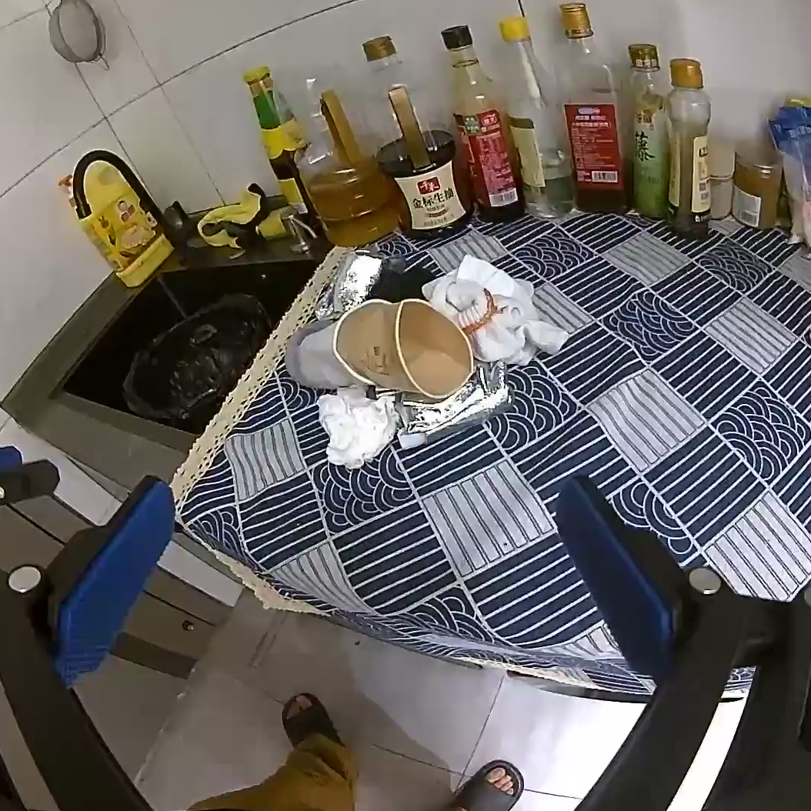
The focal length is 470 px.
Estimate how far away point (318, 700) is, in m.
0.966
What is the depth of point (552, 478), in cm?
31.1
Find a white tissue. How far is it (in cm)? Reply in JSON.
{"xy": [360, 425], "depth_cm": 35.7}
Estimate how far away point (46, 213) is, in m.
0.710
